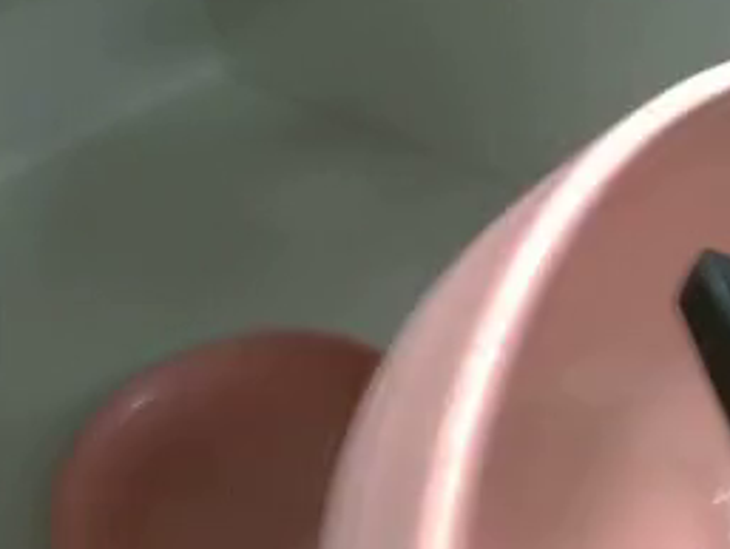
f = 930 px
How far is point (279,41) from where the picture was taken?
[A] 53.4 inches [B] 25.8 inches [C] 110.4 inches [D] 12.5 inches

[B] 25.8 inches

Depth ordering question: point (399,106) in front of the red plate at (194,490) relative to the camera?
[A] No [B] Yes

[A] No

From the camera's point of view, is point (237,354) or point (470,95) farther away?
[A] point (470,95) [B] point (237,354)

[A] point (470,95)

Please determine how far apart the red plate at (194,490) and point (169,200) are.
[A] 7.0 inches [B] 4.6 inches [C] 10.7 inches

[C] 10.7 inches

Find the distance between point (160,376) and the camera.
[A] 16.8 inches [B] 8.1 inches

[A] 16.8 inches

Camera distance of point (140,354)?
[A] 5.1 inches [B] 2.6 inches [C] 19.2 inches [D] 9.9 inches

[C] 19.2 inches

Tell me the distance between the camera and point (169,200).
[A] 13.8 inches [B] 4.5 inches [C] 24.1 inches [D] 7.9 inches

[C] 24.1 inches

Straight-line distance, point (140,354) to point (470,95)?
[A] 9.2 inches [B] 5.0 inches [C] 2.7 inches

[A] 9.2 inches

